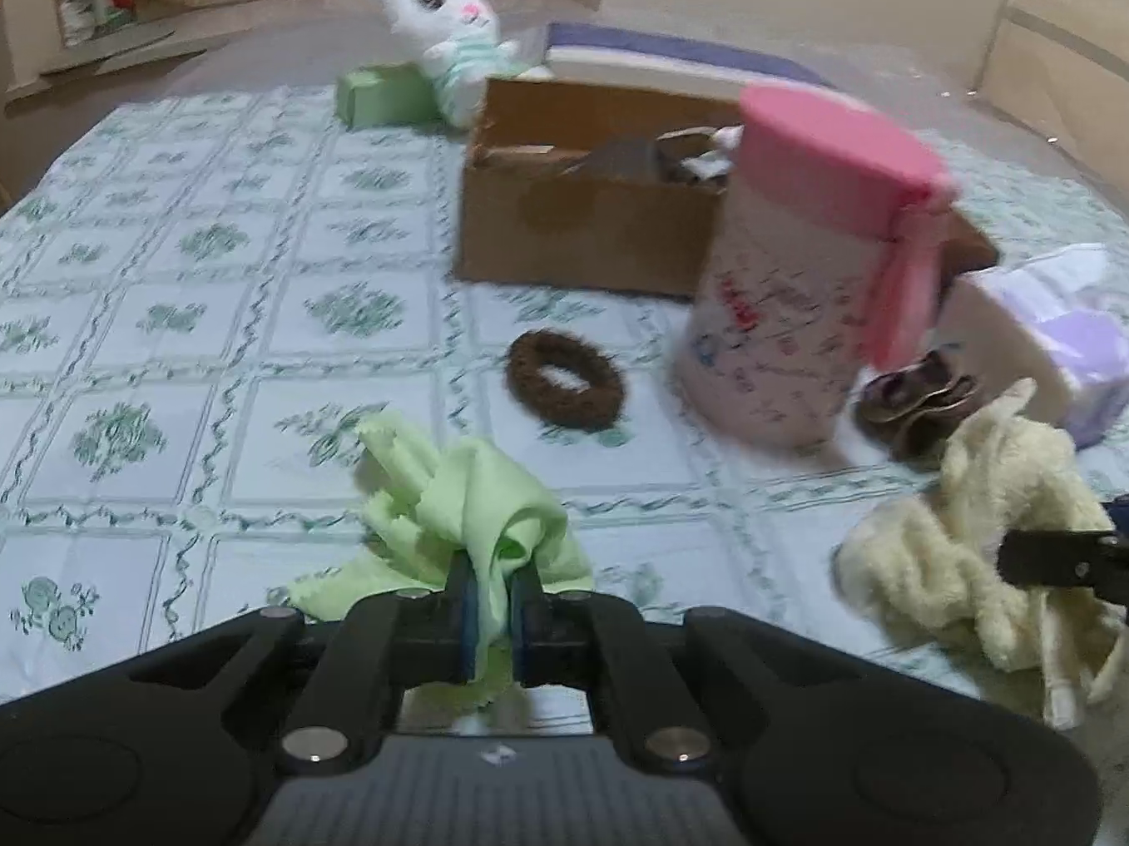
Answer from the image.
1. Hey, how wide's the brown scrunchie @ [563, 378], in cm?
roughly 5.4 centimetres
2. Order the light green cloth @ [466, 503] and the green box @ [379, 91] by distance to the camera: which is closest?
the light green cloth
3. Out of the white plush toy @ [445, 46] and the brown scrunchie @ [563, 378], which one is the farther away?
the white plush toy
